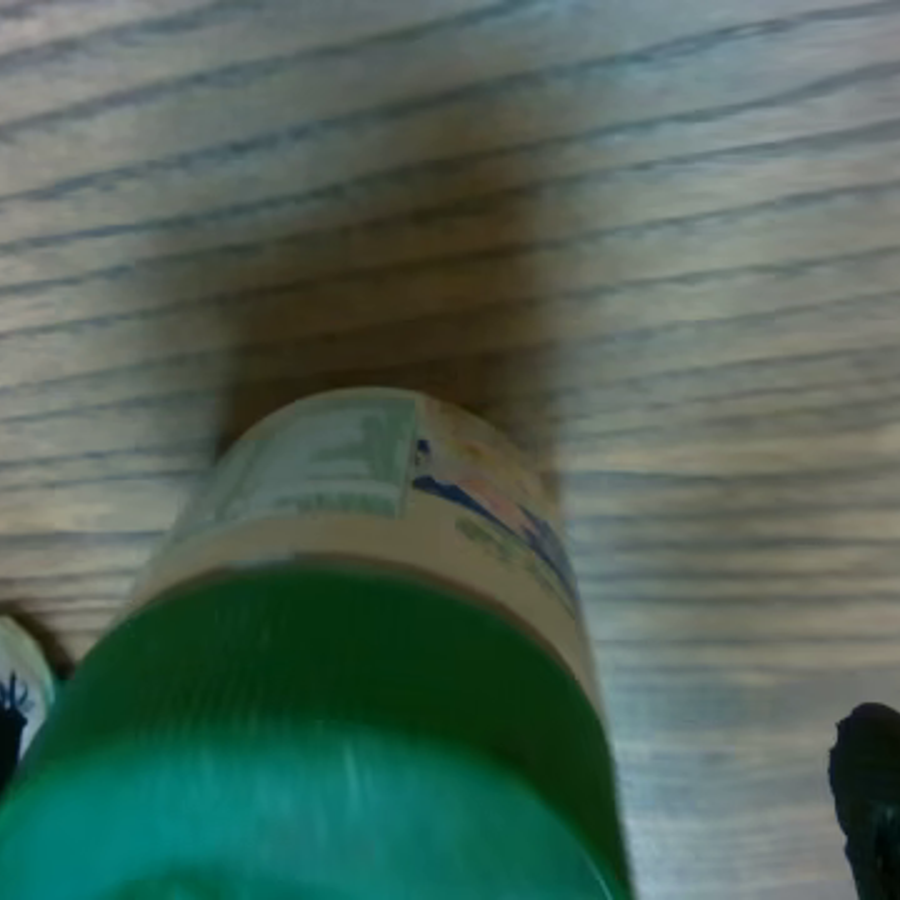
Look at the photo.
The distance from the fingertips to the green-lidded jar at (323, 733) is 3.2 centimeters.
